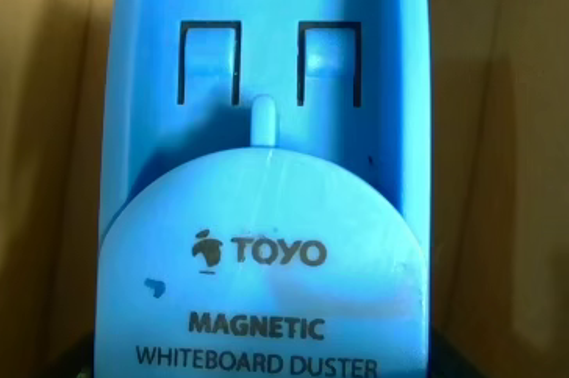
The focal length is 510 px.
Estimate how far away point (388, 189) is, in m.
0.080
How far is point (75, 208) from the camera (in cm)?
16.7
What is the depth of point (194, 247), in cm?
7.3
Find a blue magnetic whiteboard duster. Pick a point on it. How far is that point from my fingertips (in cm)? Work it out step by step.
Where the fingertips would meet: pixel (242, 358), depth ≈ 9.5 cm
Blue magnetic whiteboard duster: pixel (263, 327), depth ≈ 7.1 cm
Forward = object depth − fingertip depth = 7.1 − 9.5 = -2.4 cm
Right of the fingertips ≈ 0.3 cm
Down from the fingertips ≈ -1.3 cm
Distance = √(forward² + right² + down²) = √((-2.4)² + 0.3² + (-1.3)²) = 2.7 cm
